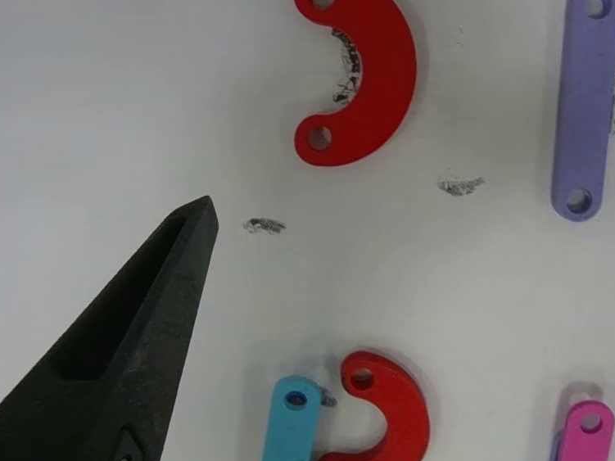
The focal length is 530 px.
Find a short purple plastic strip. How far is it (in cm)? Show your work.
Location: (594, 5)
Edge pixels: (559, 97), (614, 102)
Size in pixels = √((614 − 559)² + (102 − 97)²) = 55 px
Actual size ≈ 2.1 cm
Depth = focal length × actual size / size in pixels = 530 × 2.1 / 55 = 20.2 cm
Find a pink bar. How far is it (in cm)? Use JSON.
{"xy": [583, 455], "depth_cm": 22.2}
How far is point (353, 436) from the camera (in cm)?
23.3
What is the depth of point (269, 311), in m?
0.221
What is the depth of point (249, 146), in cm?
20.7
